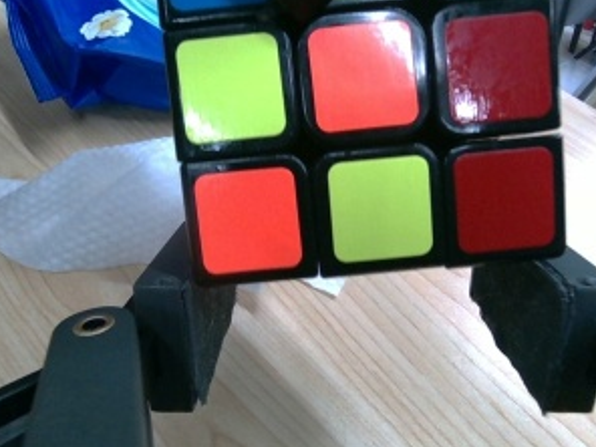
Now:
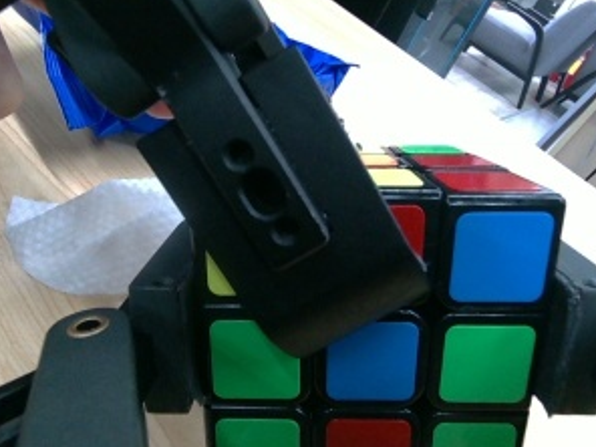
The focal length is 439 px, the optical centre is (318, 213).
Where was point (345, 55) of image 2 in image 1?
hidden
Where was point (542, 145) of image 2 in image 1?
[579, 96]
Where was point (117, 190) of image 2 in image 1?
[87, 159]
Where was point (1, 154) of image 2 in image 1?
out of view
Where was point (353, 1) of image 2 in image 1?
out of view
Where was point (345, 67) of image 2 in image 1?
hidden
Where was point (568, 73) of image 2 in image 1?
out of view
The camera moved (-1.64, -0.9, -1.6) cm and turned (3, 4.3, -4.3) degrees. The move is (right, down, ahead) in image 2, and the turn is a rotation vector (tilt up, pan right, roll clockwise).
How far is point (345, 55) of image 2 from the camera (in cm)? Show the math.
In image 1: hidden, so can't triangulate
Estimated depth ~ 45.7 cm
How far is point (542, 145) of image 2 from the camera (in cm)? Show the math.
In image 1: (579, 96)
Lens distortion: small
Corrected for the turn = (579, 96) rotated by (-3, -4.3, 4.3) degrees = (540, 142)
Parallax in y = 142 - 145 = -3 px, too small to triangulate
Estimated depth ~ 159.8 cm
